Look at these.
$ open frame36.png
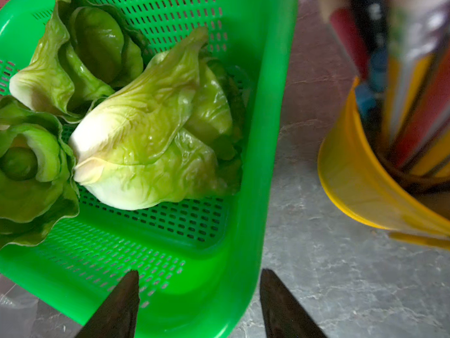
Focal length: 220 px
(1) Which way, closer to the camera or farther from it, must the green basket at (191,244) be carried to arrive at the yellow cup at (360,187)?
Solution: Closer
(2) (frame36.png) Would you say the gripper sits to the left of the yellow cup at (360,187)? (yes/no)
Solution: Yes
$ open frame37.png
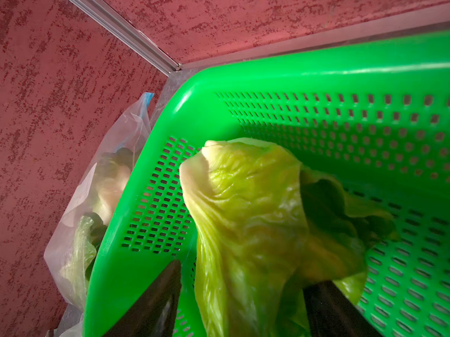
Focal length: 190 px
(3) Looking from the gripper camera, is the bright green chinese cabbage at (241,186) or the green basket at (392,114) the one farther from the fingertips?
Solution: The green basket
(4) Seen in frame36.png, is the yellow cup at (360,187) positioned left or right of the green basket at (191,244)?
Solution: Right
